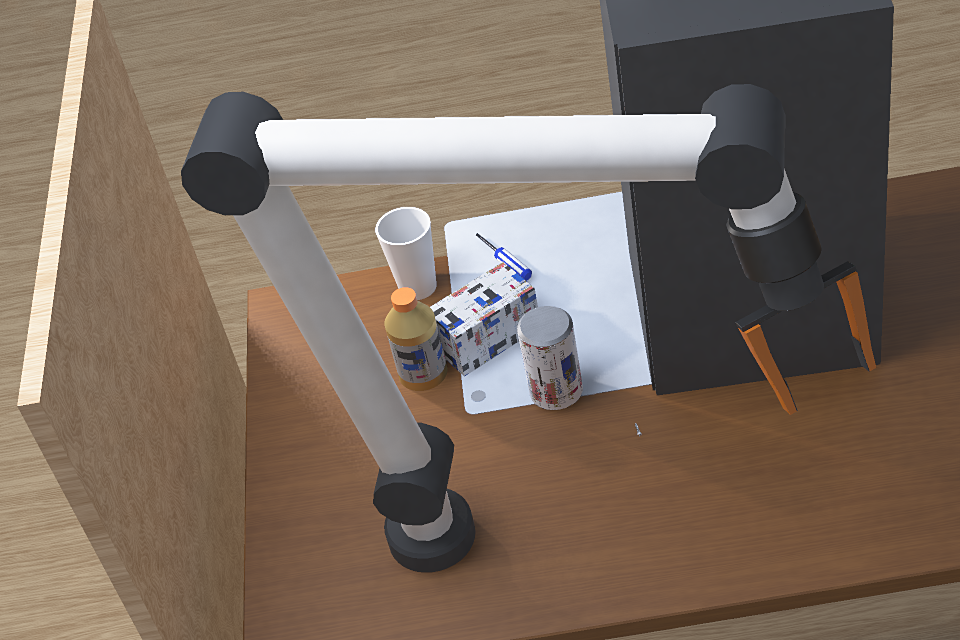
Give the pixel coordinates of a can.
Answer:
(550, 357)

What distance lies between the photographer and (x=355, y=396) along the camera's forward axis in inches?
65.54

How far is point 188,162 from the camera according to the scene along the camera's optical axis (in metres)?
1.441

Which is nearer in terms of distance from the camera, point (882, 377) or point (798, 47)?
point (798, 47)

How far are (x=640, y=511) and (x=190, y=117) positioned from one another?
230.2cm

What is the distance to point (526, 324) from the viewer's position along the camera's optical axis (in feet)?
6.303

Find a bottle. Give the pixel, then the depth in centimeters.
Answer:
(415, 342), 197.9 centimeters

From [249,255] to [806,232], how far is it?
2166 mm

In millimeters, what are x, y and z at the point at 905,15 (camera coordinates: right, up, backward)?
(974, 697, -3735)

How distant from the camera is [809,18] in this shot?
159.6 centimetres

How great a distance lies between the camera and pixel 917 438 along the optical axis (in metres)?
1.874

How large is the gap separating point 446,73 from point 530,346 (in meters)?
2.036

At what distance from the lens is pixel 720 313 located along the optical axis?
74.04 inches

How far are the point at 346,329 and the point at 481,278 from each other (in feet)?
1.547

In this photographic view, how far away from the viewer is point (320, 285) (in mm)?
1568

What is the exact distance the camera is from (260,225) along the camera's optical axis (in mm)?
1504

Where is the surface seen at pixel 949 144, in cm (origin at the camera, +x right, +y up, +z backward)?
(98.2, 36.7, -341.2)

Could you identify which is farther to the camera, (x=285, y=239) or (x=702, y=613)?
(x=702, y=613)

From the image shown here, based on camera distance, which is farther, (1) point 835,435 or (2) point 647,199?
(1) point 835,435
